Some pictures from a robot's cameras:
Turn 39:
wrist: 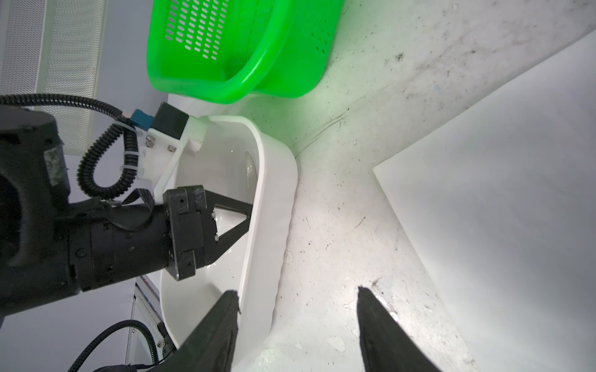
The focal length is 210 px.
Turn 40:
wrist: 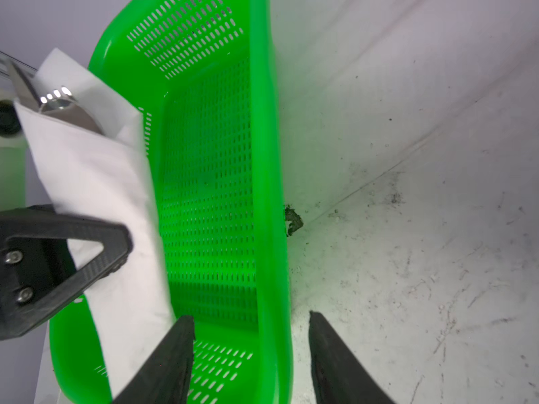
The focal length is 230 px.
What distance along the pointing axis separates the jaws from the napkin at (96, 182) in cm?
Approx. 5.4 cm.
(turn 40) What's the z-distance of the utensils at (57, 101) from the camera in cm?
Approximately 13.5 cm.
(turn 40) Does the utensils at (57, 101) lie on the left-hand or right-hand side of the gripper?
Left, judging by the image.
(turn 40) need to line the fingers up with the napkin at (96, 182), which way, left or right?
Left.
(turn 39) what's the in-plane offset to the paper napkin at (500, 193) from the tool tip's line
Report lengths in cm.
12.8 cm to the right and 2.3 cm up, roughly.
